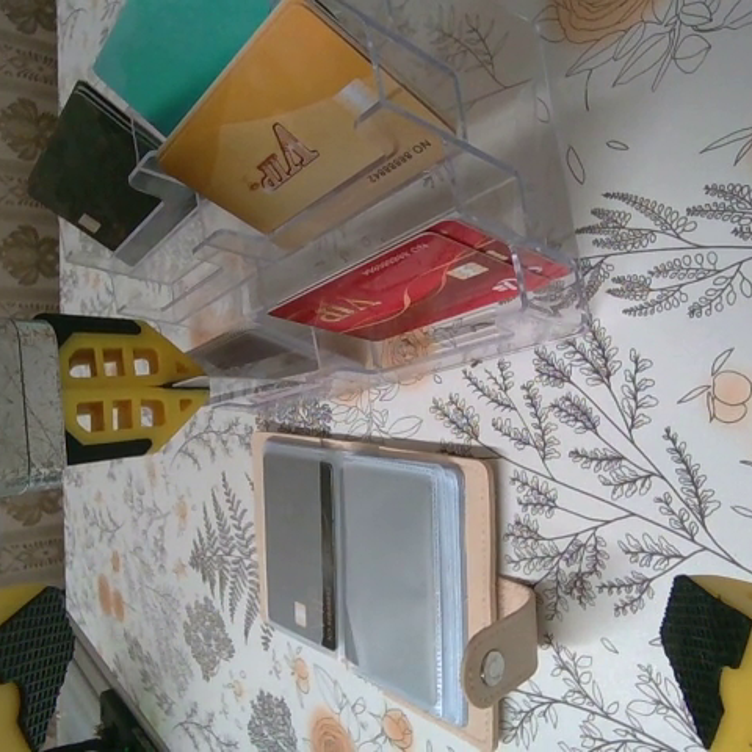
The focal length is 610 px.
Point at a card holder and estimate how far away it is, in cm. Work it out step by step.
Position in the image: (411, 607)
Endpoints: (378, 686), (407, 451)
Size in the image = sqrt((407 - 378)^2 + (686 - 451)^2) = 237 px
Actual size ≈ 10.0 cm
Depth = focal length * actual size / size in the image = 610 * 10.0 / 237 = 25.7 cm
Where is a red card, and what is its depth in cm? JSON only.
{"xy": [428, 281], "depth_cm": 19.2}
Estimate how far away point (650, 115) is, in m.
0.17
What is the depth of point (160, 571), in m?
0.46
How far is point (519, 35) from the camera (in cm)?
20.0
